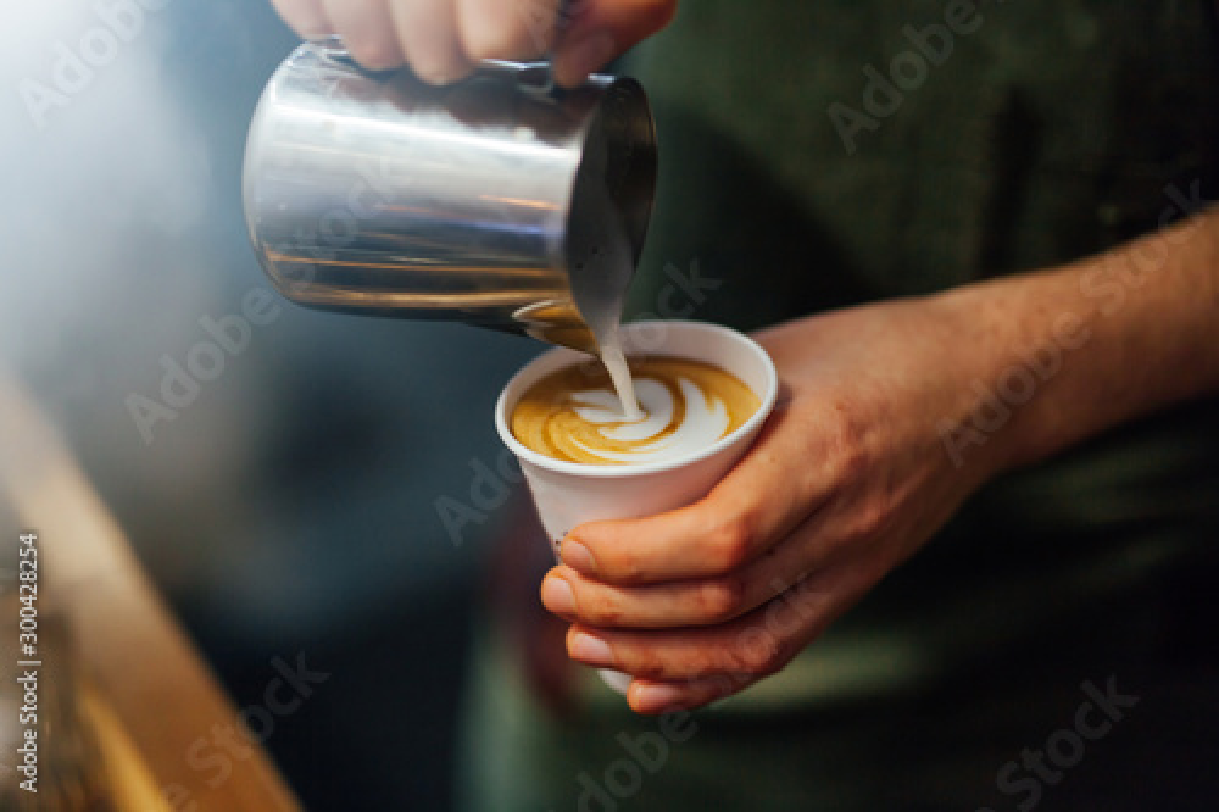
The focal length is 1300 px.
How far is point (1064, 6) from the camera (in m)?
0.51
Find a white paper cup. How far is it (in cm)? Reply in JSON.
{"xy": [642, 479], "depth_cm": 36.0}
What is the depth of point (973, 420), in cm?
46.9
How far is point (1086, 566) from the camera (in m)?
0.54
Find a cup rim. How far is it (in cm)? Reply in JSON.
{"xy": [657, 464], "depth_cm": 35.8}
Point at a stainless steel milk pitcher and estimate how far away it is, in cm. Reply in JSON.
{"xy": [449, 193], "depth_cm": 33.6}
